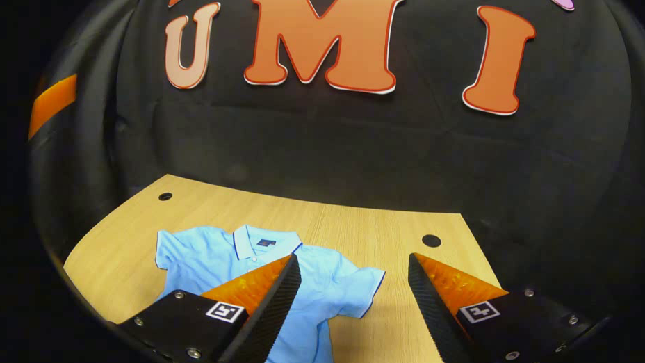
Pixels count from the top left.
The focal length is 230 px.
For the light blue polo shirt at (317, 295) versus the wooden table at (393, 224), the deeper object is the wooden table.
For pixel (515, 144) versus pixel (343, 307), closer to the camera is pixel (343, 307).
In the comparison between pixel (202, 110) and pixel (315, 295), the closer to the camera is pixel (315, 295).
